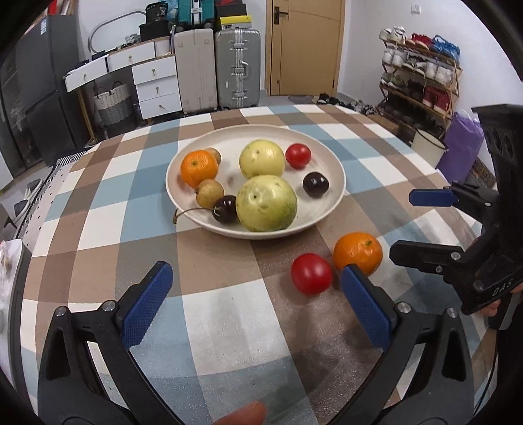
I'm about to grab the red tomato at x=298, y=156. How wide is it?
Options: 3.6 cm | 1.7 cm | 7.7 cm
3.6 cm
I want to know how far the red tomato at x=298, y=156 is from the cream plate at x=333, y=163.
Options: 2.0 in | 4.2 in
2.0 in
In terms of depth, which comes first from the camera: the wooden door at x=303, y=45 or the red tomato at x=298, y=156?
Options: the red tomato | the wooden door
the red tomato
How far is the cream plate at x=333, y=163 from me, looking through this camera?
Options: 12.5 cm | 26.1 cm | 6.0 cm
26.1 cm
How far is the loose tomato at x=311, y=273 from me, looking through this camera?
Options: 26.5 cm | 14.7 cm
14.7 cm
